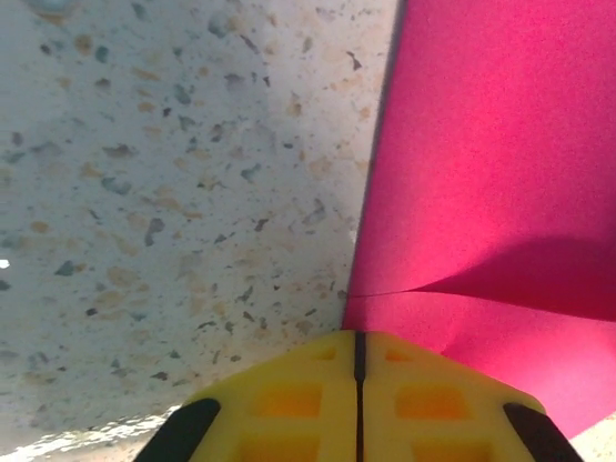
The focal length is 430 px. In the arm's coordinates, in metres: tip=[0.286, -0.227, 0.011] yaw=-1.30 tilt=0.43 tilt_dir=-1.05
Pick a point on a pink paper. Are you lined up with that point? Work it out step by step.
Pink paper: pixel (536, 228)
Where the gripper would land: (357, 348)
Error right in the picture ~ 0.045 m
Error up in the picture ~ 0.021 m
Picture right, in the arm's axes = (cos(yaw), sin(yaw)) = (cos(-1.30), sin(-1.30)) = (0.267, -0.964)
Picture up, in the arm's axes = (-sin(yaw), cos(yaw)) = (0.964, 0.267)
Move = error right * picture right + error up * picture up = 0.045 * (0.267, -0.964) + 0.021 * (0.964, 0.267) = (0.032, -0.038) m
Target = tip + move = (0.286, -0.227) + (0.032, -0.038) = (0.318, -0.265) m
Distance to move = sqrt(0.032**2 + (-0.038)**2) = 0.050 m
Lined up (within 0.02 m)? 0.050 >= 0.02, so no
